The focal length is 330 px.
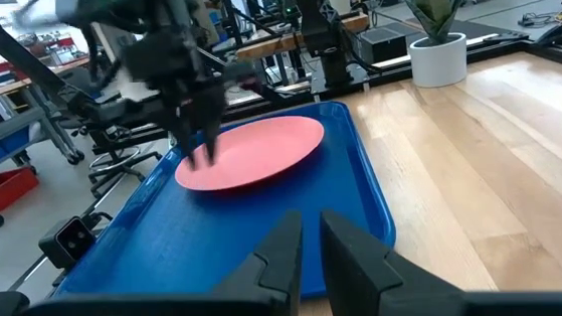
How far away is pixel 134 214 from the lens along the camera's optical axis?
485 mm

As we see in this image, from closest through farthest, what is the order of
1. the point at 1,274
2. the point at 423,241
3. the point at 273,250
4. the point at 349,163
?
the point at 273,250 < the point at 423,241 < the point at 349,163 < the point at 1,274

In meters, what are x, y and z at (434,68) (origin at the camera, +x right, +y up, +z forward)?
(0.287, 0.166, 0.600)

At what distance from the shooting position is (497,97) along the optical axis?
503 mm

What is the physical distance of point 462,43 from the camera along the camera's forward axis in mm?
580

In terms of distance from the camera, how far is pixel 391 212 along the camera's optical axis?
0.337 m

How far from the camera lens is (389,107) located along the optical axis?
1.917 feet

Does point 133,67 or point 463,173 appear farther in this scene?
point 463,173

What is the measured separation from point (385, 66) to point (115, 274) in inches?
26.72

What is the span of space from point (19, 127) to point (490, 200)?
422.7cm

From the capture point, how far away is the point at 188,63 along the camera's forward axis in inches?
13.15

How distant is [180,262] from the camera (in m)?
0.362

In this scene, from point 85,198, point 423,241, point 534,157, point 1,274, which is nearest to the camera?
point 423,241

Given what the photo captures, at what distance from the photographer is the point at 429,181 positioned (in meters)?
0.365

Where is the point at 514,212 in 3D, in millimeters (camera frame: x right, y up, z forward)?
(215, -50, 290)

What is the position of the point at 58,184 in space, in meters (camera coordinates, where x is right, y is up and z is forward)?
(-2.433, -0.293, 3.553)

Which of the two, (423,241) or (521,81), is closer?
(423,241)

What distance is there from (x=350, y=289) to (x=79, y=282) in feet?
1.291

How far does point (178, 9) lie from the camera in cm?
36.6

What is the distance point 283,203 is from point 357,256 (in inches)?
13.33

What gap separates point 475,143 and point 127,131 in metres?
0.811

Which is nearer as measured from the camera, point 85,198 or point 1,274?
point 1,274

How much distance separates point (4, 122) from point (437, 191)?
4.164 m
